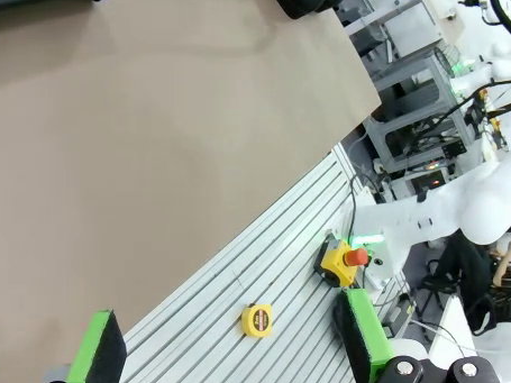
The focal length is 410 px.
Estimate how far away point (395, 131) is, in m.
2.691
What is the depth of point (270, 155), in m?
0.649
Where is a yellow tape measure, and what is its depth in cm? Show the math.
Pixel: (256, 318)
Edge pixels: (256, 304), (256, 337)
Span in the image = 337 − 304 = 33 px
Real span ≈ 5.8 cm
Distance = focal length × real span / span in the image = 410 × 5.8 / 33 = 72.1 cm
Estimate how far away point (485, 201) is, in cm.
70.0
